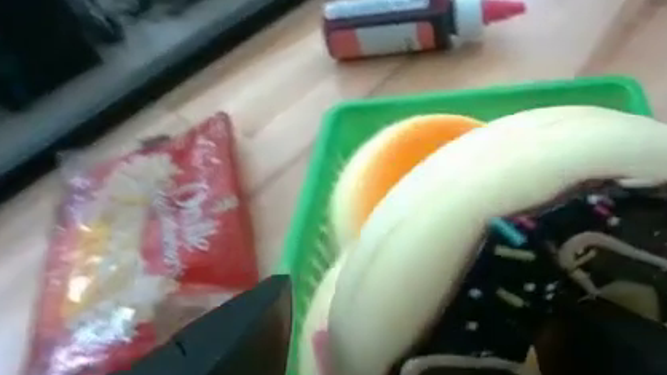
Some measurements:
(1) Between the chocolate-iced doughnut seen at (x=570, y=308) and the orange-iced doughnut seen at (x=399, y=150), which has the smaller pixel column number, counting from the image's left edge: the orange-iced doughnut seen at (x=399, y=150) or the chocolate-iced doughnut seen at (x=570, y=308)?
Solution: The orange-iced doughnut.
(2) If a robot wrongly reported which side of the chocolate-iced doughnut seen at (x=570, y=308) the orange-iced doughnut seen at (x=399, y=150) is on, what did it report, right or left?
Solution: Right.
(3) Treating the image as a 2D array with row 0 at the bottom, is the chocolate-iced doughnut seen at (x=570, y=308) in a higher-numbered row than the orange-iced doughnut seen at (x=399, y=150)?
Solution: No.
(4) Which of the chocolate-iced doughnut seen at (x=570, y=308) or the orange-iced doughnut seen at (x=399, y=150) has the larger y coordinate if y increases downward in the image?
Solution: The chocolate-iced doughnut.
